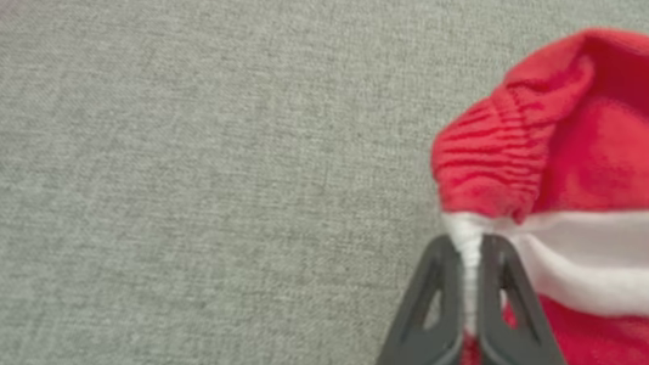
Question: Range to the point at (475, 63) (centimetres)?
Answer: 19.0

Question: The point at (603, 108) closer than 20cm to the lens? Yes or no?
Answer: Yes

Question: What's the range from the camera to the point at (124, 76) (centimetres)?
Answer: 18.2

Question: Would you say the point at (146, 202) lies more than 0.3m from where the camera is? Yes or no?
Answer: No

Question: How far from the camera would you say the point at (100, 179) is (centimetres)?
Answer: 15.8

